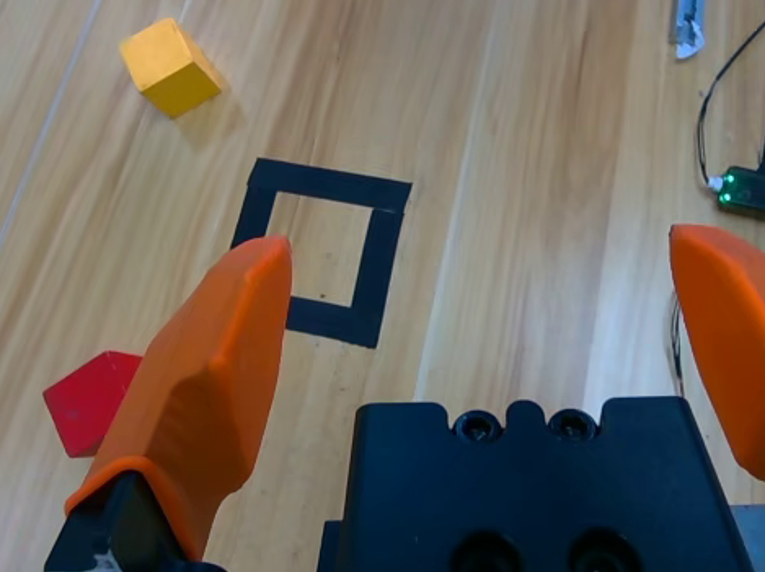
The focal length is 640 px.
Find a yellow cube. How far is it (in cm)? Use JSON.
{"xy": [170, 70], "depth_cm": 38.9}
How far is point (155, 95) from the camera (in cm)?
39.7
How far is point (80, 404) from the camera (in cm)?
33.1
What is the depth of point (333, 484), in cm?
34.6
